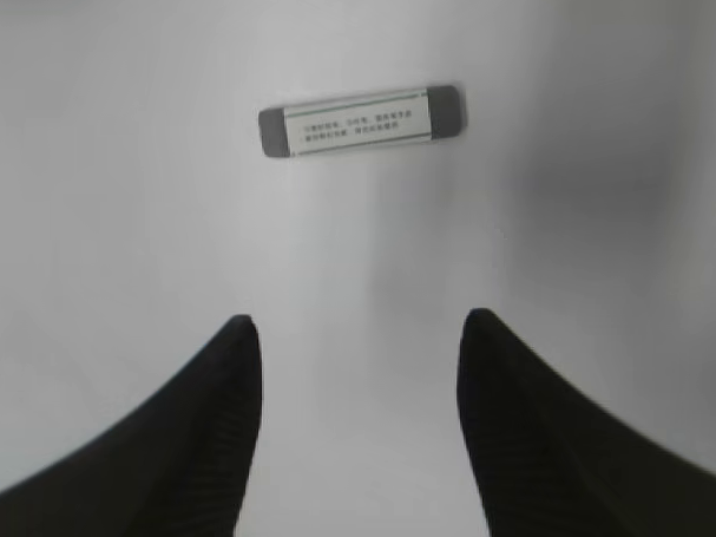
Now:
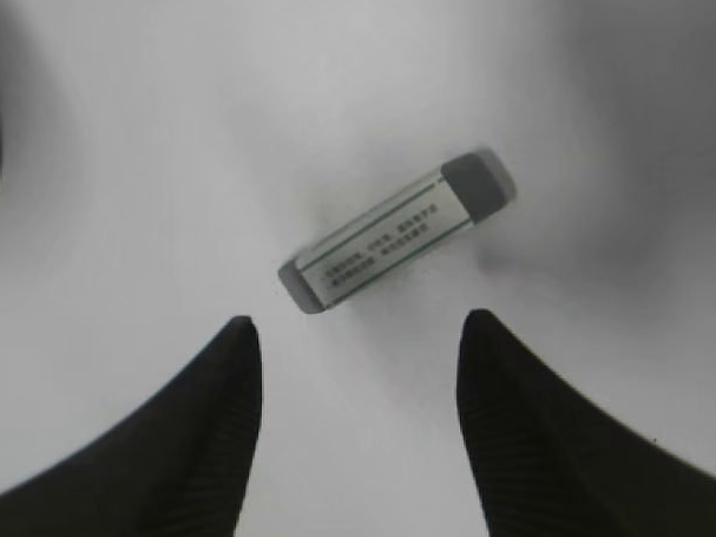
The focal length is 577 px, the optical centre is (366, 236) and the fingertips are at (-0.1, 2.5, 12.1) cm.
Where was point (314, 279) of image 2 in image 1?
[292, 128]
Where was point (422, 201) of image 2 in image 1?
[403, 104]
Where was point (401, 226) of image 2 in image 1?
[378, 116]
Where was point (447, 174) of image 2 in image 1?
[429, 93]
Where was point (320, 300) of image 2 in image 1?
[289, 147]
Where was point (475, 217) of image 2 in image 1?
[437, 134]
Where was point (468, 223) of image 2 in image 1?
[429, 136]
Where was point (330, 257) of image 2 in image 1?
[313, 116]
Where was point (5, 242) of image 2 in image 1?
out of view
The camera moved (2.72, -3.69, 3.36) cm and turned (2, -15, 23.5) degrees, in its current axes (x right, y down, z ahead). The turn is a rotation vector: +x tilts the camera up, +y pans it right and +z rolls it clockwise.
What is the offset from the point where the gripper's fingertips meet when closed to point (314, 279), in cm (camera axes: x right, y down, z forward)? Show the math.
Same point in image 1: (292, 128)
Lens distortion: small
Corrected for the turn = (292, 128) rotated by (-2, 15, -23.5) degrees = (407, 157)
Parallax in y = 157 − 279 = -122 px
Pixels from centre = 157 − 236 = -79 px
Depth = (focal length × move down − pixels from centre × move ahead) / parallax = (577 × (-3.69) − (-79) × 3.36) / (-122) = (-2129.13 − (-265.44)) / (-122) = -1863.69 / (-122) = 15.3 cm
Right of the camera = (x − centre x) × depth / focal length = (314 − 366) × 15.3 / 577 = -1.4 cm
Down from the camera = (y − centre y) × depth / focal length = (279 − 236) × 15.3 / 577 = 1.1 cm
Offset = (right, down, depth) − fingertips = (-1.4, 1.1, 15.3) − (-0.1, 2.5, 12.1) = (-1.3, -1.4, 3.2) cm
Between the fingers? no
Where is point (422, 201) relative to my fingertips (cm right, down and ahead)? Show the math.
Same point in image 1: (403, 104)
Lens distortion: small
Corrected for the turn = (403, 104) rotated by (-2, 15, -23.5) degrees = (501, 85)
Parallax in y = 85 − 201 = -116 px
Pixels from centre = 85 − 236 = -151 px
Depth = (focal length × move down − pixels from centre × move ahead) / parallax = (577 × (-3.69) − (-151) × 3.36) / (-116) = (-2129.13 − (-507.36)) / (-116) = -1621.77 / (-116) = 14.0 cm
Right of the camera = (x − centre x) × depth / focal length = (422 − 366) × 14.0 / 577 = 1.4 cm
Down from the camera = (y − centre y) × depth / focal length = (201 − 236) × 14.0 / 577 = -0.8 cm
Offset = (right, down, depth) − fingertips = (1.4, -0.8, 14.0) − (-0.1, 2.5, 12.1) = (1.5, -3.3, 1.9) cm
Between the fingers? no
